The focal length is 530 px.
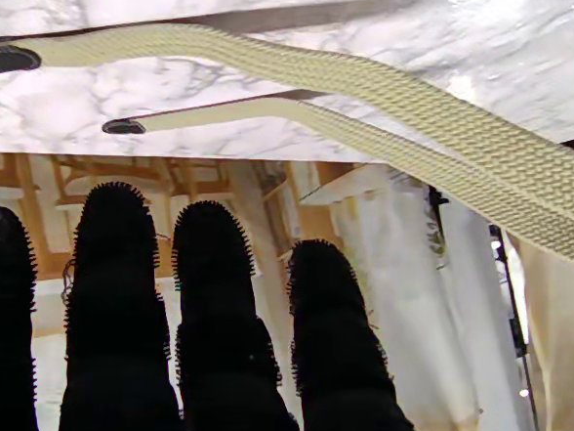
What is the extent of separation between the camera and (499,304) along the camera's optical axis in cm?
231.2

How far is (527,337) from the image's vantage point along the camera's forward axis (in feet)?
7.652

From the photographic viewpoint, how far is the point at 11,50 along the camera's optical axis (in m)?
0.284

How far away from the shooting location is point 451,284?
1428 mm

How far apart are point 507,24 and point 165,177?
0.545m

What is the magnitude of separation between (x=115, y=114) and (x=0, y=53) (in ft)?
0.469

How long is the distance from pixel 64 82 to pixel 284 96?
176 millimetres

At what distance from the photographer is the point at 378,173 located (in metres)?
1.327

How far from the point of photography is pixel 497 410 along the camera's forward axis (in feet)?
7.169

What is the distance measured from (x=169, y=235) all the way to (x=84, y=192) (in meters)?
0.147

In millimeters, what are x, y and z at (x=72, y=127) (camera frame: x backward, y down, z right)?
(-440, -76, -185)

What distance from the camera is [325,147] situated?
65.9cm

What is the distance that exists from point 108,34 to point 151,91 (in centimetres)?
10.4

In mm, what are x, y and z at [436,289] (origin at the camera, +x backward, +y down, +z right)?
(-1416, 183, 373)

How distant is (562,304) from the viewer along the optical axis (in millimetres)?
2546

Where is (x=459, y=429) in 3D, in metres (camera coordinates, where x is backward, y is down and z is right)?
(-1.356, 0.501, 0.402)

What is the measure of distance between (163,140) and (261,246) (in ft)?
1.483

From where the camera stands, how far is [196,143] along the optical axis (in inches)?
21.87
